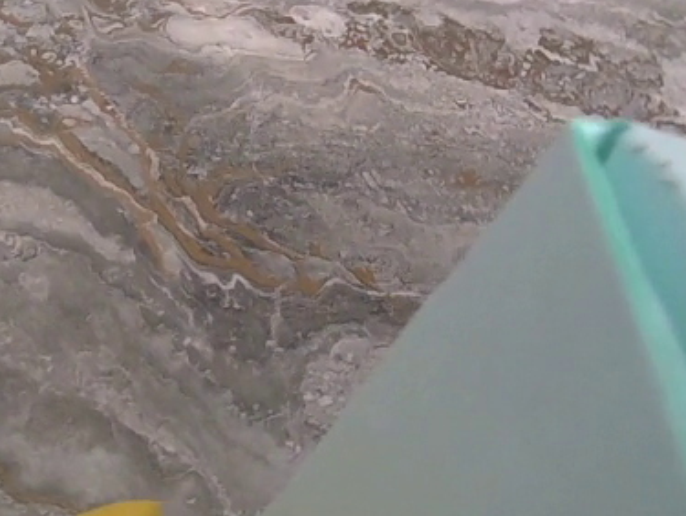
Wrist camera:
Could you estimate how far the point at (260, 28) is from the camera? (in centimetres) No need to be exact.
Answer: 20
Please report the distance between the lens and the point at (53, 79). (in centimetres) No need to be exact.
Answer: 17
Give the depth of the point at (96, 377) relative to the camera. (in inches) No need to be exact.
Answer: 5
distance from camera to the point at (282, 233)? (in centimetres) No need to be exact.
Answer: 17
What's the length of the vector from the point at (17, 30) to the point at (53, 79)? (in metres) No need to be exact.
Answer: 0.02
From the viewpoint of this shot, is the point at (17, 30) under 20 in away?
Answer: Yes
